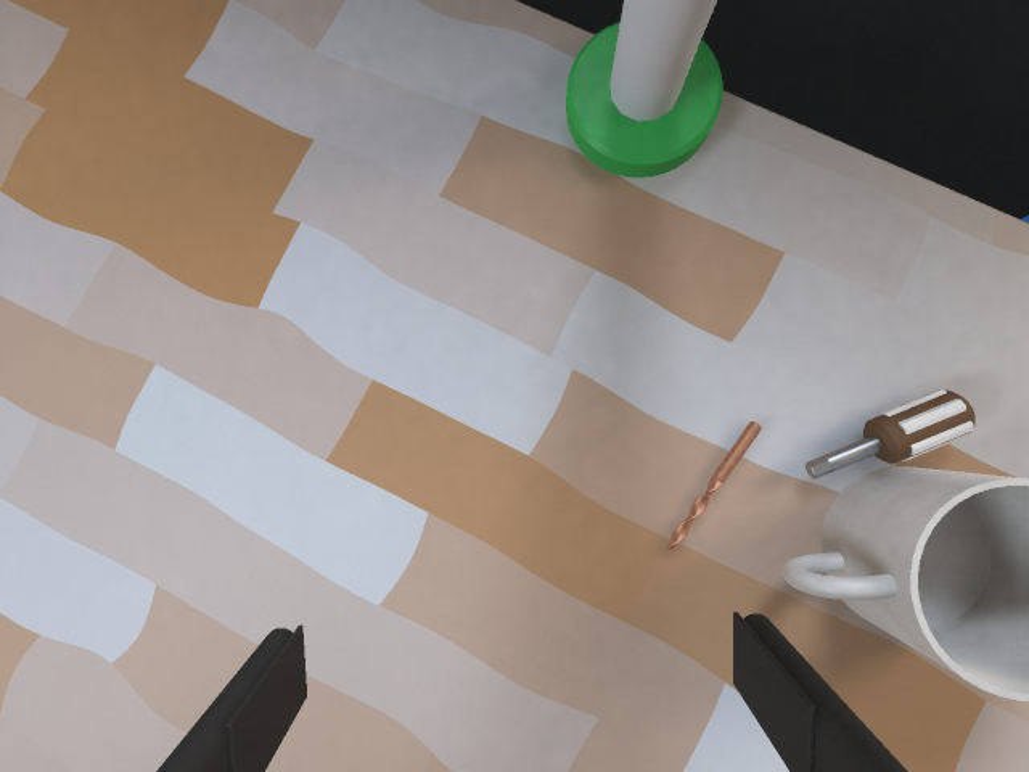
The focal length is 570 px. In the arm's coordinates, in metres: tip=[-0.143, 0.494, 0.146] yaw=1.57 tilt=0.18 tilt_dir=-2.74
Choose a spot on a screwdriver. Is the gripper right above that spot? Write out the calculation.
Screwdriver: at (904, 431)
Going straight down, the gripper lands at: (541, 503)
Offset right in the image: about 0.191 m
Offset up in the image: about 0.037 m
Image right, in the arm's axes = (cos(yaw), sin(yaw)) = (cos(1.57), sin(1.57)) = (0.001, 1.000)
Image up, in the arm's axes = (-sin(yaw), cos(yaw)) = (-1.000, 0.001)
Move = offset right * image right + offset up * image up = 0.191 * (0.001, 1.000) + 0.037 * (-1.000, 0.001) = (-0.037, 0.191) m
Goal = tip + move = (-0.143, 0.494) + (-0.037, 0.191) = (-0.180, 0.685) m
Length of the move = sqrt((-0.037)^2 + 0.191^2) = 0.195 m
Lined up (within 0.02 m)? 0.195 >= 0.02, so no
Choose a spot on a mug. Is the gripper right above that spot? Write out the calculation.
Mug: at (952, 571)
Going straight down, the gripper lands at: (541, 503)
Offset right in the image: about 0.223 m
Offset up in the image: about -0.040 m
Image right, in the arm's axes = (cos(yaw), sin(yaw)) = (cos(1.57), sin(1.57)) = (0.001, 1.000)
Image up, in the arm's axes = (-sin(yaw), cos(yaw)) = (-1.000, 0.001)
Move = offset right * image right + offset up * image up = 0.223 * (0.001, 1.000) + (-0.040) * (-1.000, 0.001) = (0.040, 0.223) m
Goal = tip + move = (-0.143, 0.494) + (0.040, 0.223) = (-0.103, 0.717) m
Length of the move = sqrt(0.040^2 + 0.223^2) = 0.227 m
Lined up (within 0.02 m)? 0.227 >= 0.02, so no
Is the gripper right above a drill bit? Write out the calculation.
Drill bit: at (716, 481)
Going straight down, the gripper lands at: (541, 503)
Offset right in the image: about 0.099 m
Offset up in the image: about 0.011 m
Image right, in the arm's axes = (cos(yaw), sin(yaw)) = (cos(1.57), sin(1.57)) = (0.001, 1.000)
Image up, in the arm's axes = (-sin(yaw), cos(yaw)) = (-1.000, 0.001)
Move = offset right * image right + offset up * image up = 0.099 * (0.001, 1.000) + 0.011 * (-1.000, 0.001) = (-0.011, 0.099) m
Goal = tip + move = (-0.143, 0.494) + (-0.011, 0.099) = (-0.154, 0.593) m
Length of the move = sqrt((-0.011)^2 + 0.099^2) = 0.100 m
Lined up (within 0.02 m)? 0.100 >= 0.02, so no
